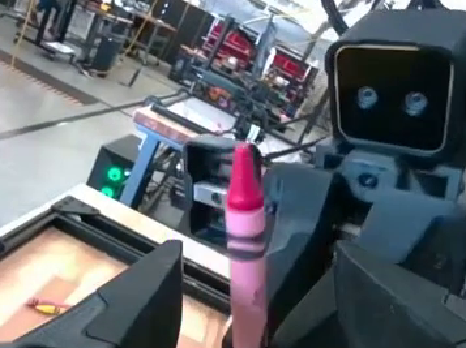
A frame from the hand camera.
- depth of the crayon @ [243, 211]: 9 centimeters.
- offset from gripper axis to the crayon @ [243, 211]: Left 1 centimeter and up 2 centimeters.
